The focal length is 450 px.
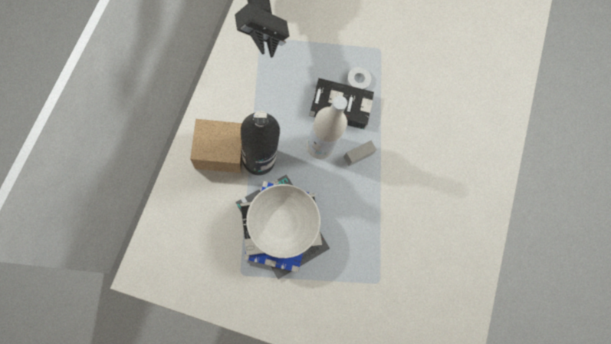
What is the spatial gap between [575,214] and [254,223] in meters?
1.575

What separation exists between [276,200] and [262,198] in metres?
0.042

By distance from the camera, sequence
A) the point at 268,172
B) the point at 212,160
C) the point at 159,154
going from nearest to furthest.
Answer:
the point at 212,160 < the point at 268,172 < the point at 159,154

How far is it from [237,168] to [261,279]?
0.944 ft

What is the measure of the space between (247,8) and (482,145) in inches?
29.80

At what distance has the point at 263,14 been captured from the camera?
3.383ft

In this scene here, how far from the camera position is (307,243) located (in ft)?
3.614

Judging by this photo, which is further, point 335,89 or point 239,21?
point 335,89

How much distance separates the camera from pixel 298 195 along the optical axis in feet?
3.719

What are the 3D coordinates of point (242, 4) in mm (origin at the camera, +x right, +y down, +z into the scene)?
(-186, -492, 1331)

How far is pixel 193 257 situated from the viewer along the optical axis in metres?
1.138

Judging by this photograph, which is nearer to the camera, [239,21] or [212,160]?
[239,21]

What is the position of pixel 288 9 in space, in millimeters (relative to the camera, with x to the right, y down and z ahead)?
(-50, -482, 1345)

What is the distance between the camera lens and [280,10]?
1341 mm

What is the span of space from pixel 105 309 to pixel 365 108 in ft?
4.051

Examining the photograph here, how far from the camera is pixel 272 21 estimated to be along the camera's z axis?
3.445 ft

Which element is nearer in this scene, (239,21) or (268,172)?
(239,21)

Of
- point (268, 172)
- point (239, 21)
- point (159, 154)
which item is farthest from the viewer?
point (159, 154)

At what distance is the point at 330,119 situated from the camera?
3.336 ft

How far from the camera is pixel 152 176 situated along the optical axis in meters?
1.843

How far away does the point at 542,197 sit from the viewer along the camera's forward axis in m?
2.012

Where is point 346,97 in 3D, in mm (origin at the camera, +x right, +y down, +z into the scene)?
(114, -203, 1251)

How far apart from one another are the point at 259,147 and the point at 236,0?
1.918ft
